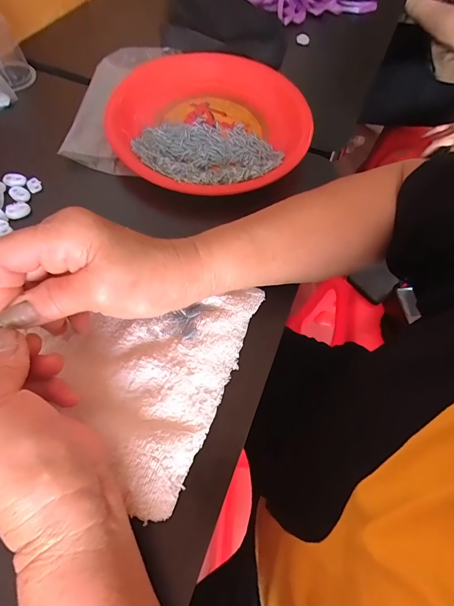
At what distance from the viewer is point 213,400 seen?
9.98 inches

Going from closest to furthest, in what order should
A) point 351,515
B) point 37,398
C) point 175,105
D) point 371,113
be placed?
point 37,398 < point 351,515 < point 175,105 < point 371,113

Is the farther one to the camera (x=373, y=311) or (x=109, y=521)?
(x=373, y=311)

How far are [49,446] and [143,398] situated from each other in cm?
8.5

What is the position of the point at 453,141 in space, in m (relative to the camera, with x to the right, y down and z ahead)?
(0.504, -0.358, 0.774)

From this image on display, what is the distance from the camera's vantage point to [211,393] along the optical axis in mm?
254

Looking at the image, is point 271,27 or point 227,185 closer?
point 227,185

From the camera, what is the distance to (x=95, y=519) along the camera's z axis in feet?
0.548

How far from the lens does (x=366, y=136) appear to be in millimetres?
1587

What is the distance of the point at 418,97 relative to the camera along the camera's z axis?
92.2 cm

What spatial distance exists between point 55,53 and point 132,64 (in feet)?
0.621

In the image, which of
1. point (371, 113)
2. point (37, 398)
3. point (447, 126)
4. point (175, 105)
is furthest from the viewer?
point (371, 113)

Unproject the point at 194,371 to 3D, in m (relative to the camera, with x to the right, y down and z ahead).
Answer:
(-0.024, 0.050, 0.255)

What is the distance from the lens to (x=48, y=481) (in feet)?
0.517

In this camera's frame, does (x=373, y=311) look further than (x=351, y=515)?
Yes

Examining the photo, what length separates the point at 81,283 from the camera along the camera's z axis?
19.5cm

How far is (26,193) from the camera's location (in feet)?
1.168

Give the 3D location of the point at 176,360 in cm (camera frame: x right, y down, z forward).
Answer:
(-3.7, 4.2, 25.8)

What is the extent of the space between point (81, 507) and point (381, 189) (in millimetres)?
309

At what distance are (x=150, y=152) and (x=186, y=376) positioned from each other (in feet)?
0.849

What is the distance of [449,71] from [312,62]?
40.9 centimetres

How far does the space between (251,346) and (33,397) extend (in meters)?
0.313

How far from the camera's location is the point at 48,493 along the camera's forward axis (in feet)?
0.517
